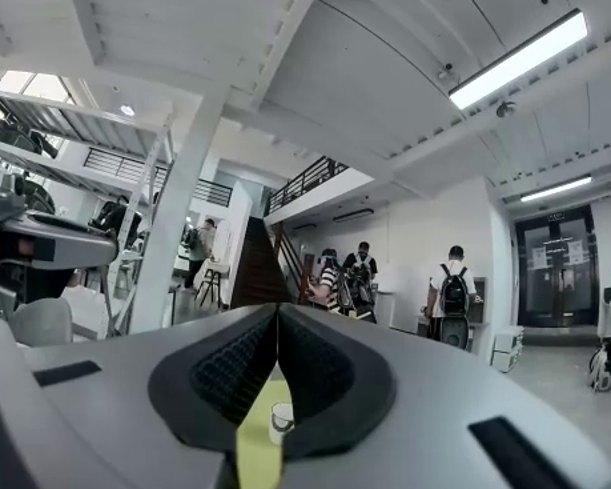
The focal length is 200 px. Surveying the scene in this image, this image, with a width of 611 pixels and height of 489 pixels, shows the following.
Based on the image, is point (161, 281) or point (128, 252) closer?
point (128, 252)

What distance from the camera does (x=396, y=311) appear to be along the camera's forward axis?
361.2 centimetres

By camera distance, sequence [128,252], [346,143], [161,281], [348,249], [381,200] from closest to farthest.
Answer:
[128,252] → [161,281] → [346,143] → [381,200] → [348,249]

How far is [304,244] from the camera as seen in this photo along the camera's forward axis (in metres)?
6.180

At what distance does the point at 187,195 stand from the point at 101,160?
6.485 m

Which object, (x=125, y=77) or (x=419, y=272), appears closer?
(x=125, y=77)

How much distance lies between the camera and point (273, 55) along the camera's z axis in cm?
112.0

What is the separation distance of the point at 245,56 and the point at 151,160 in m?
1.305

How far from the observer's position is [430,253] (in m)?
3.213

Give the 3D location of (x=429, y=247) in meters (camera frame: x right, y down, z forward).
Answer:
(2.134, 0.099, 3.245)

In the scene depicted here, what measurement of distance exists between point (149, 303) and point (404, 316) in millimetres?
3744

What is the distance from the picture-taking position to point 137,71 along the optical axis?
3.655 feet

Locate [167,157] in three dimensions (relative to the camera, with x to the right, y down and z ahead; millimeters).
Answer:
(-1156, -695, 1329)

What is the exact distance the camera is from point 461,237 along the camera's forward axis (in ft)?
9.137

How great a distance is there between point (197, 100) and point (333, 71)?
4.584ft

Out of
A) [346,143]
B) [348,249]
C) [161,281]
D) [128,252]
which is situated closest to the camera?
[128,252]

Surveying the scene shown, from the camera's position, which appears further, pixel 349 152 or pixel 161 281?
pixel 349 152

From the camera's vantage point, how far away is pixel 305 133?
2.045m

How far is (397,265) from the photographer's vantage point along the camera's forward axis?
376.7 cm

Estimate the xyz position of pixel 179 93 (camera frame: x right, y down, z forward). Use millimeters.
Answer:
(-1268, -1490, 1418)

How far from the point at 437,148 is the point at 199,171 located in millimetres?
2594

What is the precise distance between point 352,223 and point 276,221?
1.957 m

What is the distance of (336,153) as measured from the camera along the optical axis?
7.630 feet
